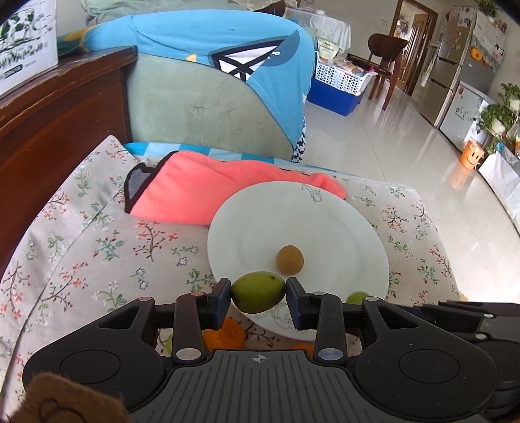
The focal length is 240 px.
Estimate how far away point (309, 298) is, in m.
0.106
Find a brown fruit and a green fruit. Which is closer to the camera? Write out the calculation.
Brown fruit: pixel (289, 257), depth ≈ 23.1 cm
Green fruit: pixel (257, 291), depth ≈ 13.0 cm
Depths: 13.0 < 23.1
Closer: green fruit
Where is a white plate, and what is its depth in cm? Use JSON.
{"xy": [268, 216], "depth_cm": 29.0}
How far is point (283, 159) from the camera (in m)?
0.415
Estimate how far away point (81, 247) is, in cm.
22.6
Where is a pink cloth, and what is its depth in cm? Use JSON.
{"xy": [190, 187], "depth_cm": 28.1}
